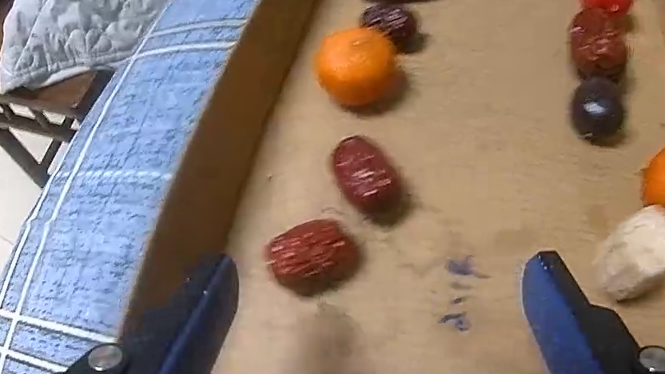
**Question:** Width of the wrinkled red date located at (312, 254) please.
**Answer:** ~0.027 m

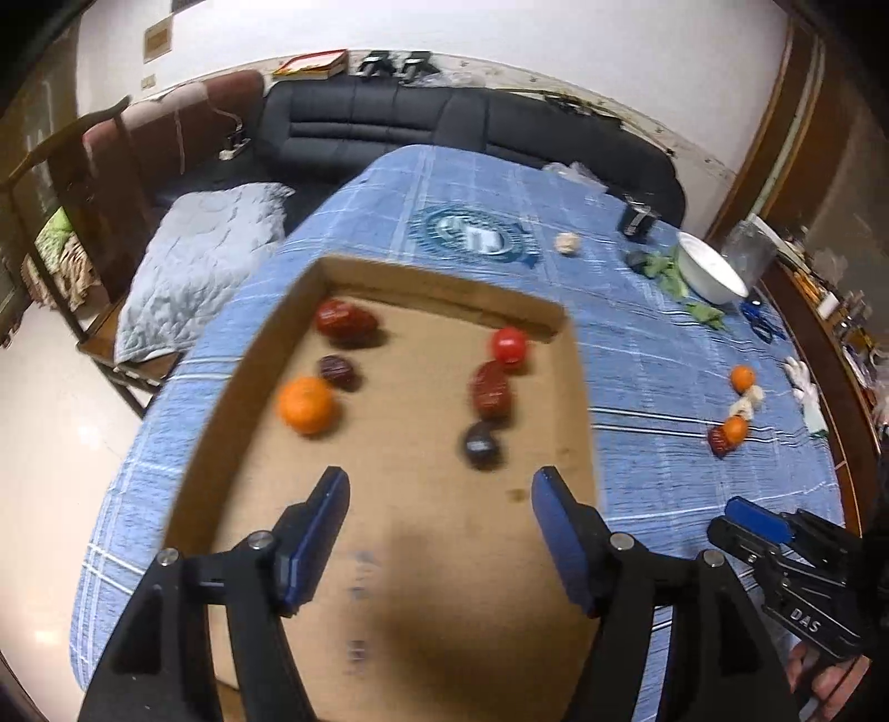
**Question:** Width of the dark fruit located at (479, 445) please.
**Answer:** ~0.019 m

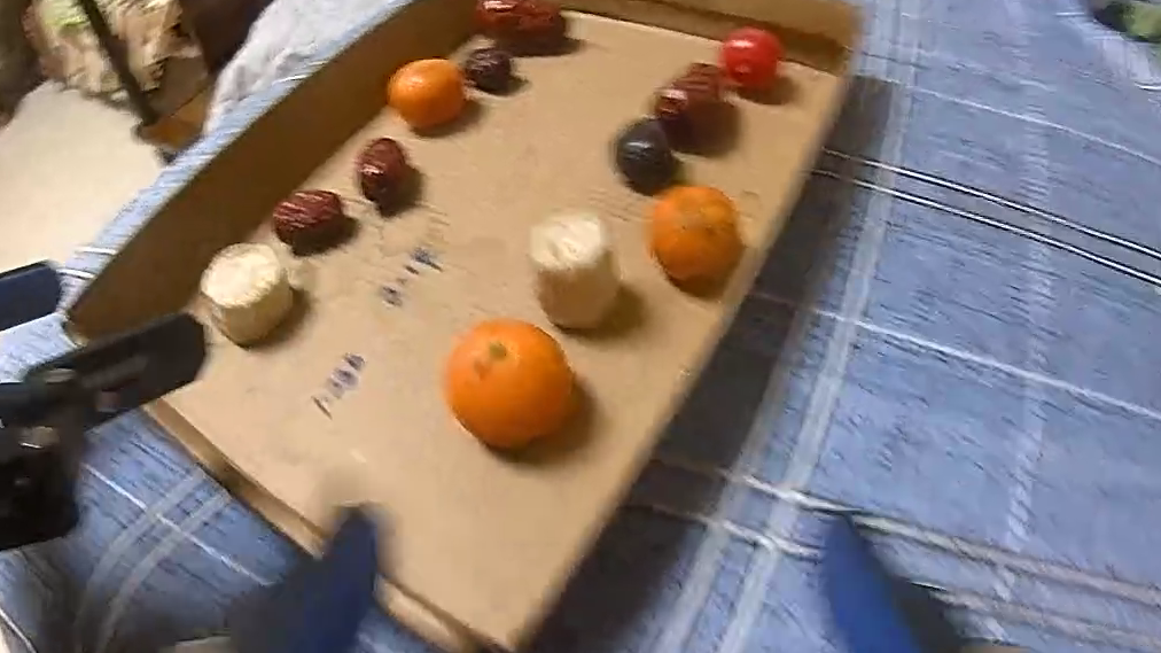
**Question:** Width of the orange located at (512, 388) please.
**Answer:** ~0.033 m

